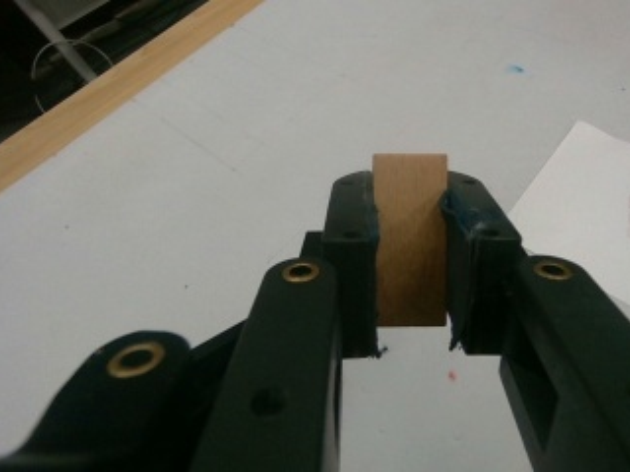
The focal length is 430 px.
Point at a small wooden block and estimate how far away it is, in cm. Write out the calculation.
Location: (408, 174)
Edge pixels: (409, 156), (409, 325)
Apparent span = 325 - 156 = 169 px
Actual span ~ 3.9 cm
Depth = focal length * actual span / apparent span = 430 * 3.9 / 169 = 9.9 cm
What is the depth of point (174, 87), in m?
0.375
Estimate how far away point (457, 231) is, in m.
0.087
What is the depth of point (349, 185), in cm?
10.0
